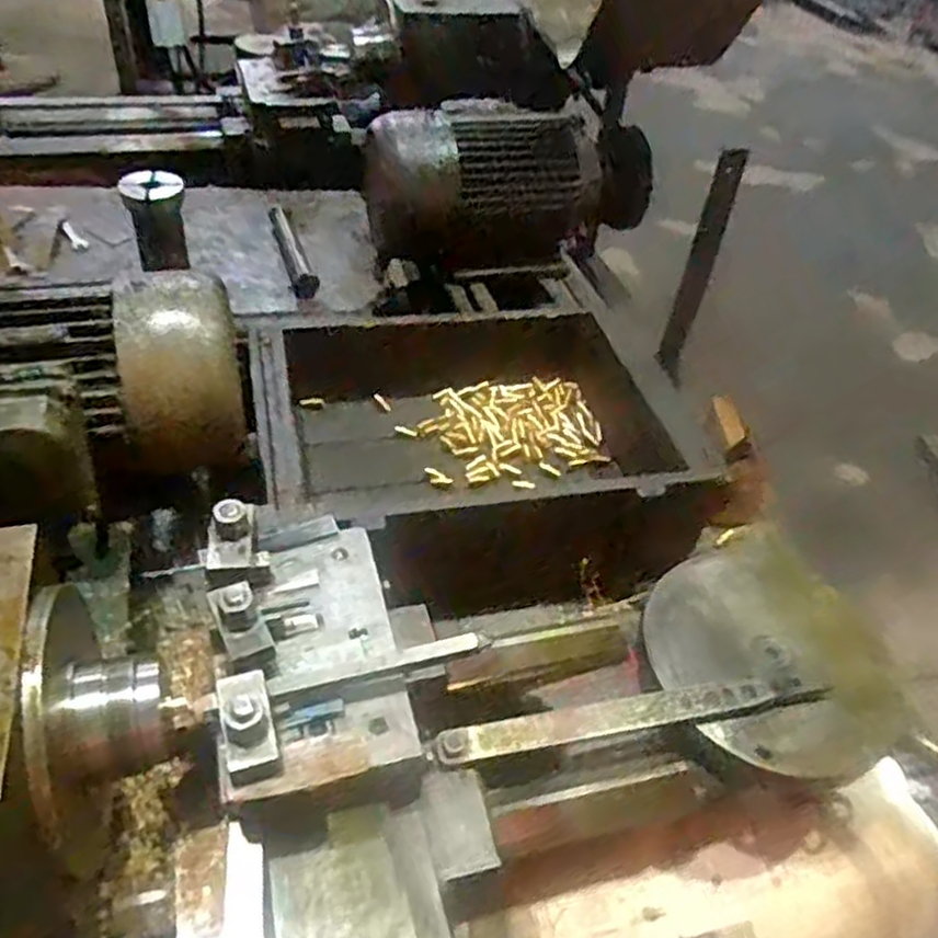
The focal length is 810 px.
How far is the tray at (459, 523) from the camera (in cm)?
82.3
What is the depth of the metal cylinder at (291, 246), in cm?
98.2
